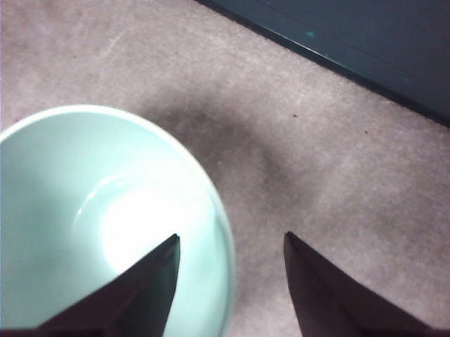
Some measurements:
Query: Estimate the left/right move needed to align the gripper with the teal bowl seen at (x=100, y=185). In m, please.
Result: 0.067 m to the left.
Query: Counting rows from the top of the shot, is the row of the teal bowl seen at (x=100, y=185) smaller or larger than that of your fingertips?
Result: Smaller.
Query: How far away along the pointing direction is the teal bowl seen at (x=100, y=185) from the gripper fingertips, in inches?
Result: 1.7 in.
